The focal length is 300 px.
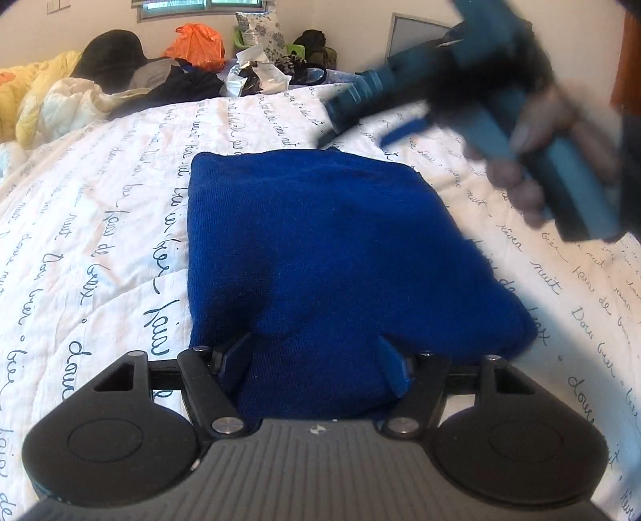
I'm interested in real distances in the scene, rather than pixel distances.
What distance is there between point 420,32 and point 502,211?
226.7cm

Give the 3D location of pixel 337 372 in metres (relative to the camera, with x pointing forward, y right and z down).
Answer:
(0.144, 0.010, 0.050)

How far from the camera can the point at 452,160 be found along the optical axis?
0.402 metres

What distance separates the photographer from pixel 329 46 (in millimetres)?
2292

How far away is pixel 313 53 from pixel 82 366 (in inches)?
112.88

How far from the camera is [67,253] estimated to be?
205 mm

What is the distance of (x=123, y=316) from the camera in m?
0.170

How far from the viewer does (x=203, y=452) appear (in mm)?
53

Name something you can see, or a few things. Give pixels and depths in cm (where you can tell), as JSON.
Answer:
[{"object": "folded blue garment", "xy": [333, 245]}, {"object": "bed", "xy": [100, 225], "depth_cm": 23.4}]

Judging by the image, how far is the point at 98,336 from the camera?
0.512ft

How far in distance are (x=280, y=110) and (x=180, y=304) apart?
18.18 inches

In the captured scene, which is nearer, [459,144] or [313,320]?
[313,320]

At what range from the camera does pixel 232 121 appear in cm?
45.3

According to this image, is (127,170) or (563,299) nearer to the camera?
(563,299)

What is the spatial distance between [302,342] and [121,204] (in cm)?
25.0

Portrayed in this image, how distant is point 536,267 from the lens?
0.803ft

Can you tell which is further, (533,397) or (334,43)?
(334,43)

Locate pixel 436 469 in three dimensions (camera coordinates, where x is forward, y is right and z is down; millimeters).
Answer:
(46, 23, 38)
